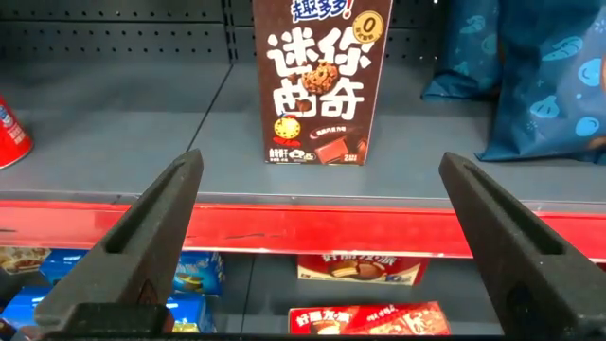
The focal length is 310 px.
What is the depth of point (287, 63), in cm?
23.5
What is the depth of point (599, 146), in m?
0.265
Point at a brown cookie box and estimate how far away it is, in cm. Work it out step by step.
Pixel: (318, 77)
Edge pixels: (259, 82), (378, 82)
Size in pixels = 378 - 259 = 119 px
Actual size ≈ 9.6 cm
Depth = focal length · actual size / size in pixels = 310 · 9.6 / 119 = 25.0 cm
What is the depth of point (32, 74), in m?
0.444
